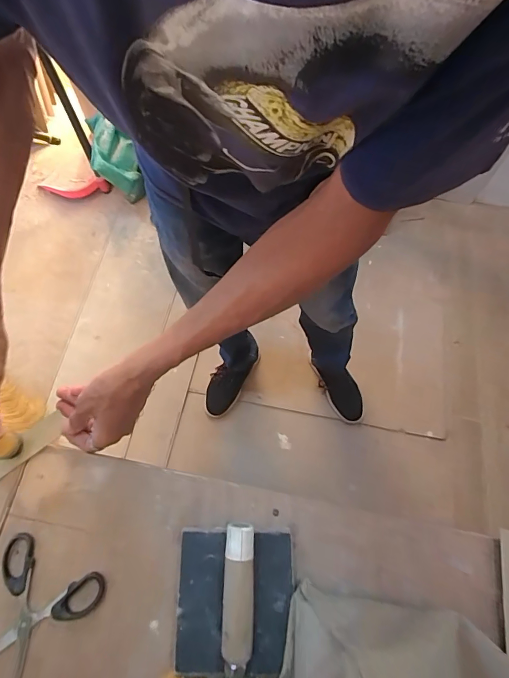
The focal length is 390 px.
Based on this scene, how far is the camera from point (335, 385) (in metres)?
1.300

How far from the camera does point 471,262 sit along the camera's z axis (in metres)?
1.852

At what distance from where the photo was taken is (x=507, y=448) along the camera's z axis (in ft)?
5.017

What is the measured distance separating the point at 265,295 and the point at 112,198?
4.901ft

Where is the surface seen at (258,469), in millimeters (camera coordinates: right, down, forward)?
(11, 396, 1212)

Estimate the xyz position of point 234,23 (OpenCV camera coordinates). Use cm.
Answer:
(-1.0, -16.1, 18.6)

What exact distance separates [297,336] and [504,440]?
0.898 metres

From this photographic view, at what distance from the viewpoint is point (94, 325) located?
137.7 centimetres

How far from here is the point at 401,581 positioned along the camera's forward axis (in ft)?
1.402

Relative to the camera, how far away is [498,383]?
151.1cm

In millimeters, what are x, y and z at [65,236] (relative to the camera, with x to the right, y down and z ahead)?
(-716, -390, 1418)

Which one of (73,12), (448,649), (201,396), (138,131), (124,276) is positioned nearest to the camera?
(73,12)

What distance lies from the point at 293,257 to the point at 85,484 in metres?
0.345

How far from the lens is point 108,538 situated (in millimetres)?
423

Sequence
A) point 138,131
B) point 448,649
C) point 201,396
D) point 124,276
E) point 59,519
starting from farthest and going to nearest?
1. point 124,276
2. point 201,396
3. point 59,519
4. point 448,649
5. point 138,131

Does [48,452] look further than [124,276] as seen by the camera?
No

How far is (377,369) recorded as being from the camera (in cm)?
145.1

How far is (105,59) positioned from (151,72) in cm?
3.1

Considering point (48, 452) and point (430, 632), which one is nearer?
point (430, 632)

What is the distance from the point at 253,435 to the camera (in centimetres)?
127.1

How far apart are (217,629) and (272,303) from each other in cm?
31.5

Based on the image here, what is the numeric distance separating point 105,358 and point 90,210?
63.5 cm

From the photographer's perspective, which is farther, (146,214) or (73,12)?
(146,214)
